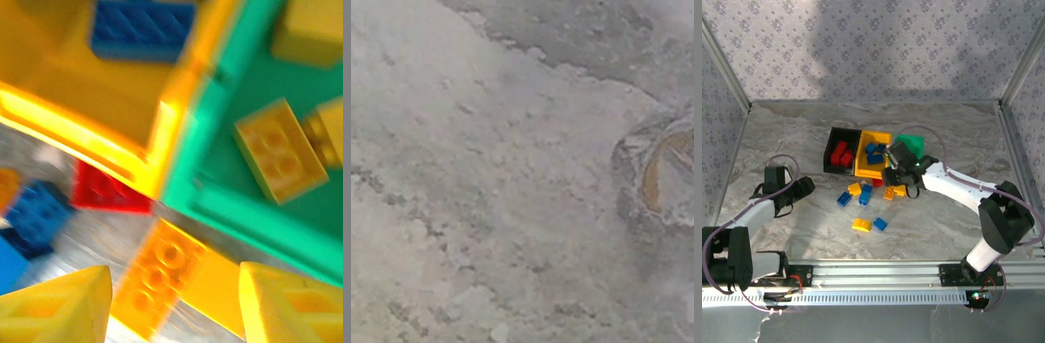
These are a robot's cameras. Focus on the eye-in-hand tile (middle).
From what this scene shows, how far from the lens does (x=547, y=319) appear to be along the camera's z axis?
12.0 centimetres

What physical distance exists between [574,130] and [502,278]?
0.090ft

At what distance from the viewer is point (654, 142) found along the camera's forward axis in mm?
124

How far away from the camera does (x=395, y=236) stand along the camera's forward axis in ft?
0.376

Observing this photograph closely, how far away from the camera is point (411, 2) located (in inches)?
4.51

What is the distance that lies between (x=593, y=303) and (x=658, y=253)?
15 mm

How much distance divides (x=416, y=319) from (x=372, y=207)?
1.9 cm

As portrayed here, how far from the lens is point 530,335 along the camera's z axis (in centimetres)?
11.9

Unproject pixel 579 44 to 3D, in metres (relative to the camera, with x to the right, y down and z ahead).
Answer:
(0.010, -0.022, 0.120)

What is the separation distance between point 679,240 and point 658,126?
2.1cm

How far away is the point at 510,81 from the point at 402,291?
0.037 m

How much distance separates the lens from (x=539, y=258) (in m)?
0.119

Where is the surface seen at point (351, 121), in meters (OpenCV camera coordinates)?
(-0.025, -0.008, 0.113)

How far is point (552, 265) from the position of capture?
120mm

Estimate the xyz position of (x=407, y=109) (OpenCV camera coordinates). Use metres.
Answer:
(-0.017, -0.010, 0.115)

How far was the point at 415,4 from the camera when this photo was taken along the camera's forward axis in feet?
0.376

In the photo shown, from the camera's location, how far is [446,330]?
117mm

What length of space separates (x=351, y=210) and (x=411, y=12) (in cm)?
3.2
